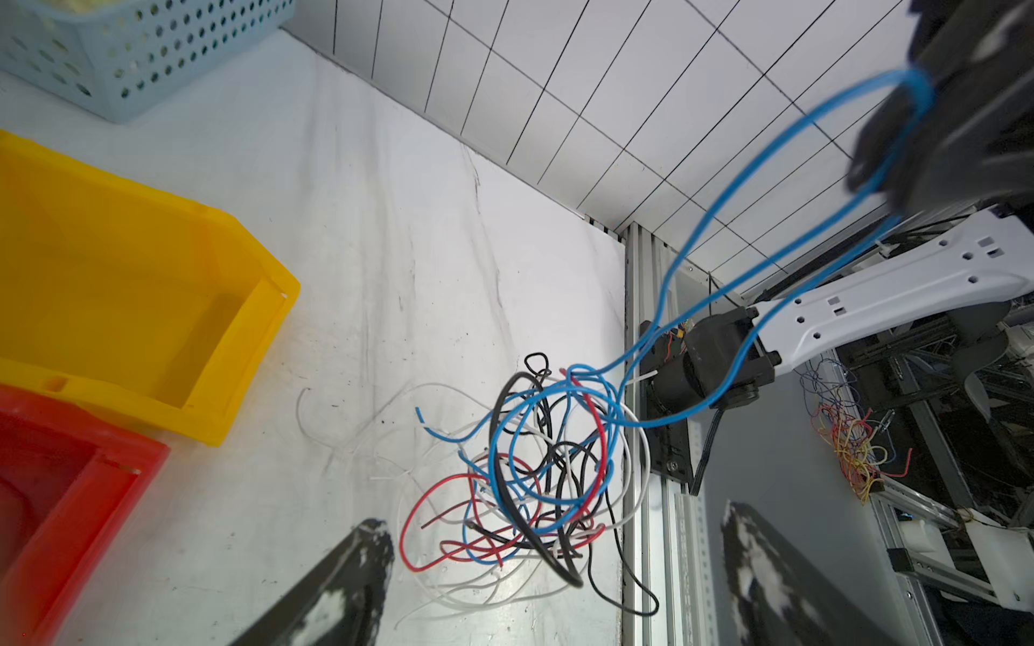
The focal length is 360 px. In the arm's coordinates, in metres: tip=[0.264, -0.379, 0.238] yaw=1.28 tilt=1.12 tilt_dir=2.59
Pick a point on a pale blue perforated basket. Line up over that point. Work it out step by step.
Pale blue perforated basket: pixel (140, 61)
Spot straight below the gripper: (387, 562)
Error right in the image ~ -0.256 m
Error up in the image ~ 0.302 m
Image right, in the arm's axes = (cos(yaw), sin(yaw)) = (cos(1.28), sin(1.28)) = (0.287, 0.958)
Image up, in the arm's axes = (-sin(yaw), cos(yaw)) = (-0.958, 0.287)
Move = error right * image right + error up * image up = -0.256 * (0.287, 0.958) + 0.302 * (-0.958, 0.287) = (-0.363, -0.159) m
New position = tip + move = (0.264, -0.379) + (-0.363, -0.159) = (-0.099, -0.538) m
Distance to move = sqrt((-0.363)**2 + (-0.159)**2) = 0.396 m
Lined up before moving (within 0.02 m)? 0.396 >= 0.02, so no
